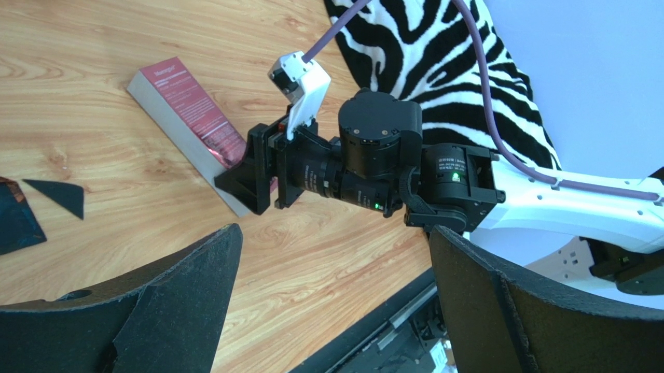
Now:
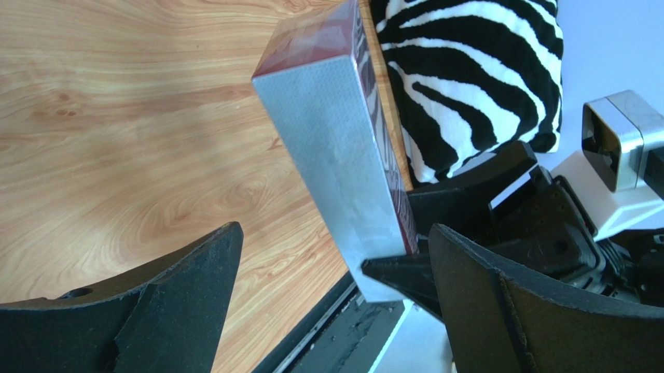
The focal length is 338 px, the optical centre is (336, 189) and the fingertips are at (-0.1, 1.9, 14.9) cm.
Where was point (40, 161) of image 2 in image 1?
[144, 197]
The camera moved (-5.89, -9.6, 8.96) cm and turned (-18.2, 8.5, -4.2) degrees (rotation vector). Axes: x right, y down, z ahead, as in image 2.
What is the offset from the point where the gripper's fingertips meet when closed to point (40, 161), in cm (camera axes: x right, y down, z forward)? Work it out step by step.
In image 1: (144, 197)
Lens distortion: small
Corrected for the turn = (144, 197) rotated by (18.2, -8.5, 4.2) degrees = (62, 62)
Disparity in y = 62 - 161 = -99 px
Pixels from centre = 62 - 189 = -127 px
Depth = (focal length * move down - pixels from centre * move ahead) / disparity = (338 * (-9.6) - (-127) * 8.96) / (-99) = (-3244.8 - (-1137.92)) / (-99) = -2106.88 / (-99) = 21.3 cm
Right of the camera ~ -19.0 cm
Down from the camera ~ -1.8 cm
Offset = (right, down, depth) - fingertips = (-19.0, -1.8, 21.3) - (-0.1, 1.9, 14.9) = (-18.9, -3.7, 6.4) cm
Between the fingers? no
